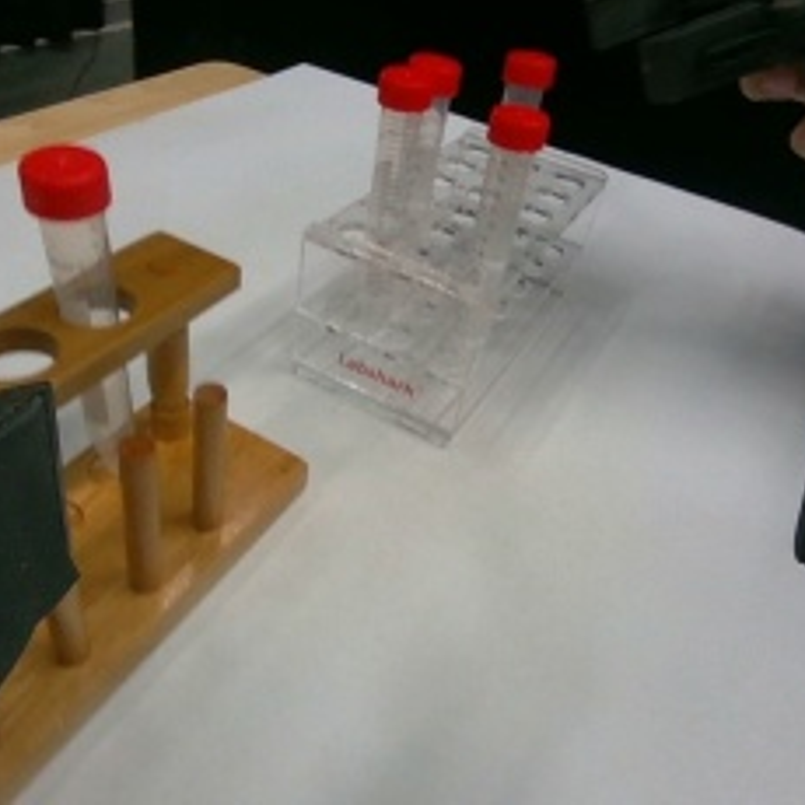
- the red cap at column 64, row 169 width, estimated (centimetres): 2
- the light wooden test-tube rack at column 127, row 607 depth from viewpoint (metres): 0.22
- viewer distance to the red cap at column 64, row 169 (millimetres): 182
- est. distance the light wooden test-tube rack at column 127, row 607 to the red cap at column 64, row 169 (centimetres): 12
